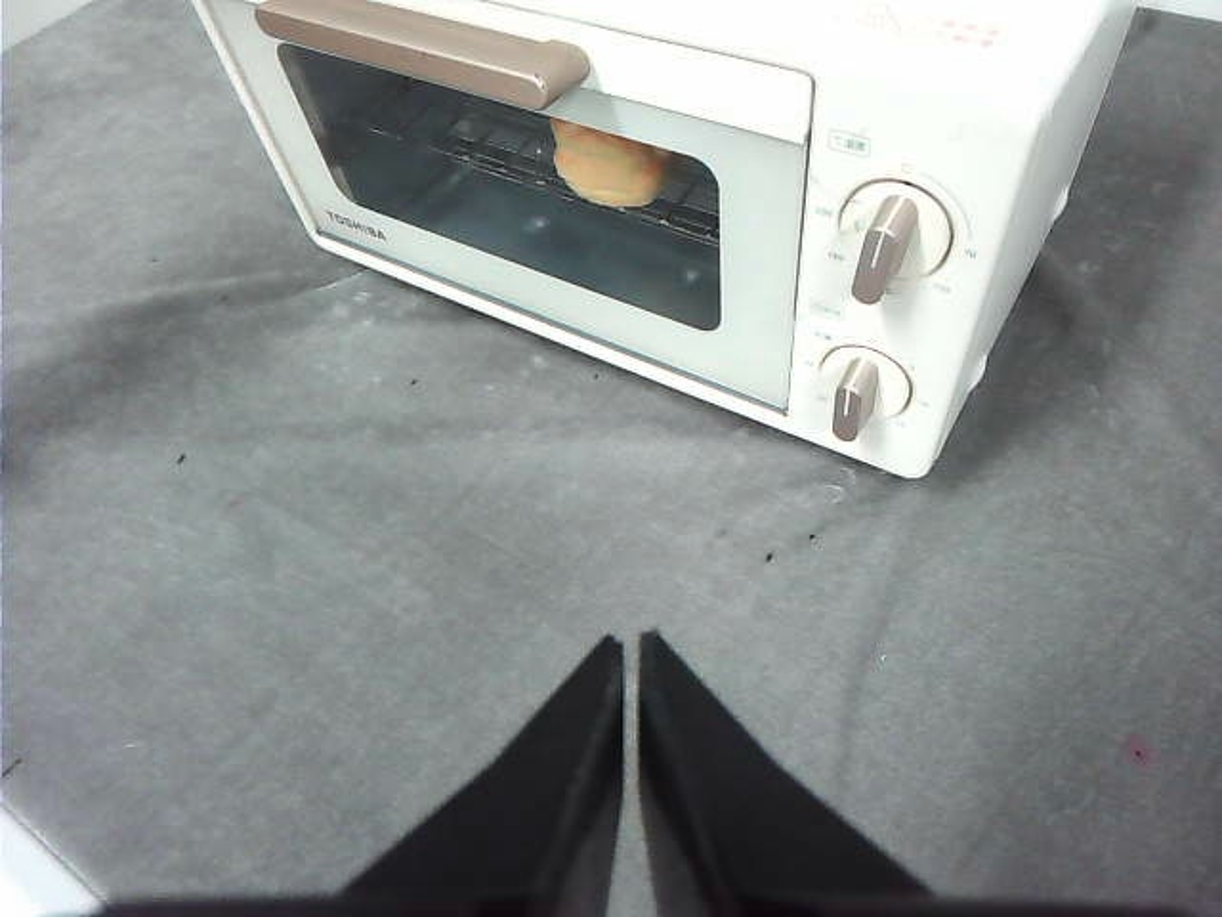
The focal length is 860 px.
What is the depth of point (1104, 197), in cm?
50.2
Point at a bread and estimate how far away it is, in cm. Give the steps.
Pixel: (608, 170)
Edge pixels: (556, 155), (661, 185)
Size in the image = √((661 − 556)² + (185 − 155)²) = 109 px
Physical size ≈ 4.8 cm
Depth = focal length × physical size ÷ size in the image = 860 × 4.8 ÷ 109 = 37.9 cm
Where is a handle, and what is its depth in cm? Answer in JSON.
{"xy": [482, 62], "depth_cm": 29.6}
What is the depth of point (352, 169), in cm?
46.9
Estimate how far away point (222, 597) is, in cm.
39.8
